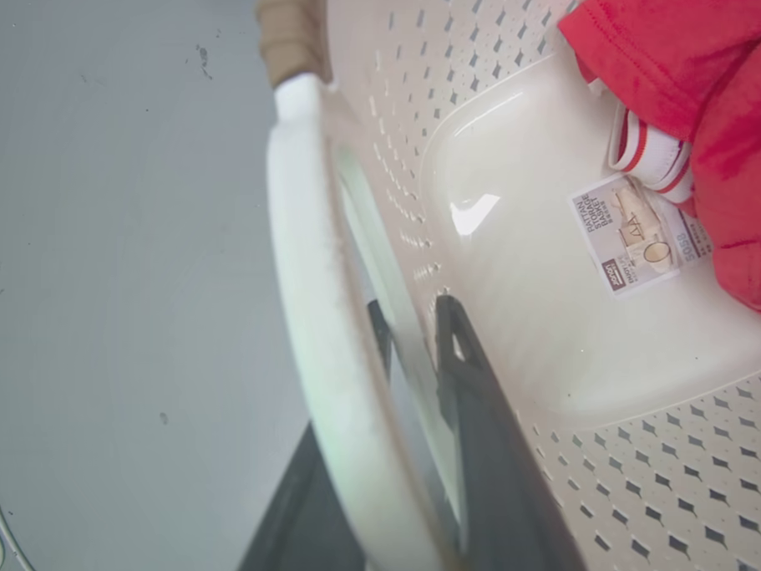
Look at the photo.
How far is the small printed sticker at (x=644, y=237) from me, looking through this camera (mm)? 264 millimetres
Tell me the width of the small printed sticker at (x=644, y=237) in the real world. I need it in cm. 6.0 centimetres
